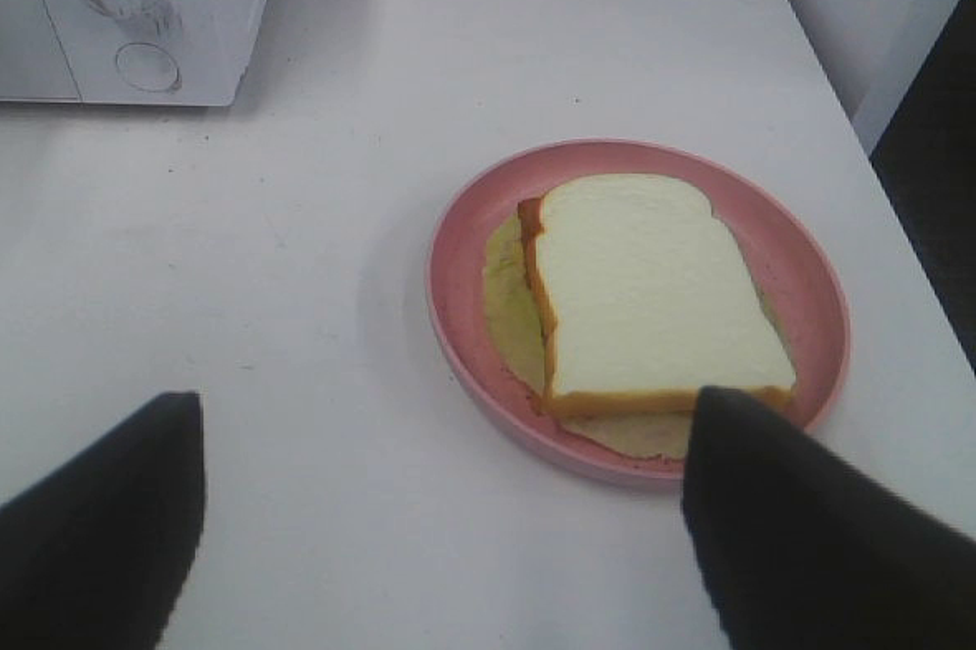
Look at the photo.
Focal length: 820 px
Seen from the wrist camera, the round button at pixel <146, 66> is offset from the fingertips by 17 cm to the left.
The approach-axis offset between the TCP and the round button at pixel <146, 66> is 40 cm.
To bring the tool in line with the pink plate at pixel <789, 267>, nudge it right.
